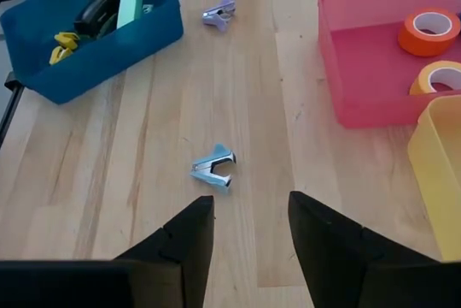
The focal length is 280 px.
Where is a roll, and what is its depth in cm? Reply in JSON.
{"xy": [432, 26], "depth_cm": 35.4}
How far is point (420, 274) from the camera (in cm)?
4.4
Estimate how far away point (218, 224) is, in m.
0.307
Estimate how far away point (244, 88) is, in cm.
38.4
